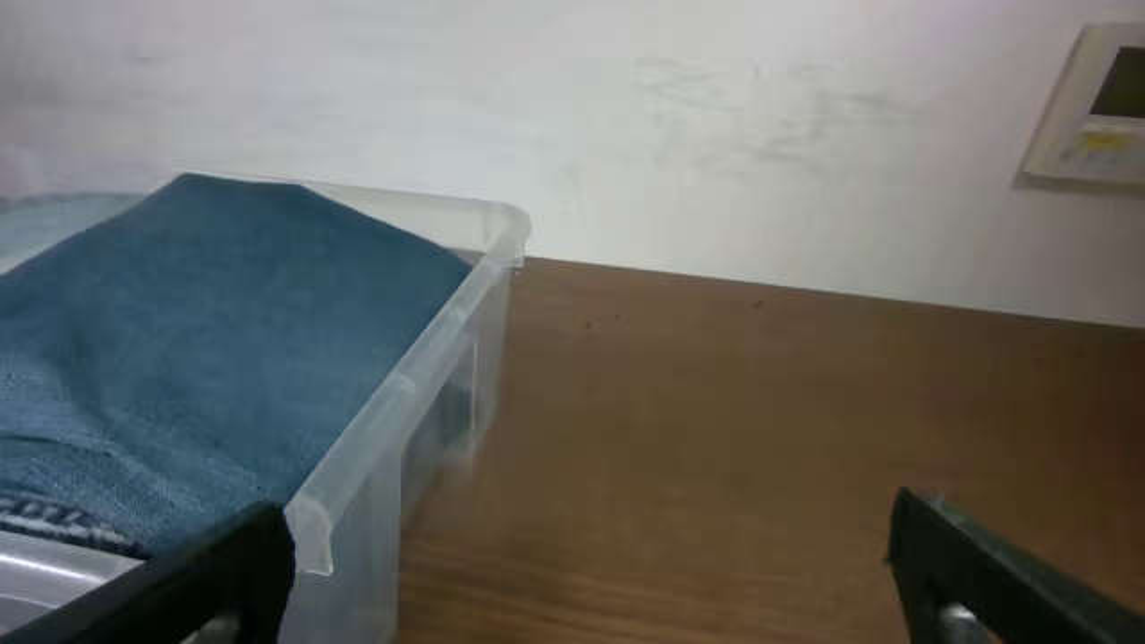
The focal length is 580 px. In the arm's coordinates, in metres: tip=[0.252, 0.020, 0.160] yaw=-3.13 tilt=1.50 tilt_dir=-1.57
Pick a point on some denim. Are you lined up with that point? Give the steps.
Denim: at (212, 322)
Spot straight below the gripper: below the picture
Error right in the picture ~ -0.161 m
Error up in the picture ~ 0.167 m
Picture right, in the arm's axes = (cos(yaw), sin(yaw)) = (cos(-3.13), sin(-3.13)) = (-1.000, -0.012)
Picture up, in the arm's axes = (-sin(yaw), cos(yaw)) = (0.012, -1.000)
Move = error right * picture right + error up * picture up = -0.161 * (-1.000, -0.012) + 0.167 * (0.012, -1.000) = (0.163, -0.165) m
Target = tip + move = (0.252, 0.020) + (0.163, -0.165) = (0.415, -0.145) m
Distance to move = sqrt(0.163**2 + (-0.165)**2) = 0.232 m
Lined up (within 0.02 m)? 0.232 >= 0.02, so no
